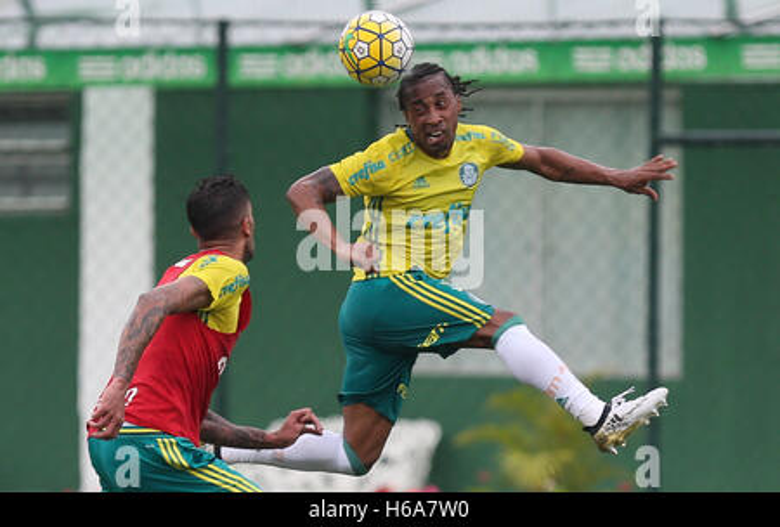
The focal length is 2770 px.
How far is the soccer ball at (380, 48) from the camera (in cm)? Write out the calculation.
Edges: (376, 9), (376, 87)
Physical size ≈ 30.2 cm
Size in the image = 87 - 9 = 78 px
Depth = focal length * physical size / size in the image = 2770 * 30.2 / 78 = 1072.5 cm
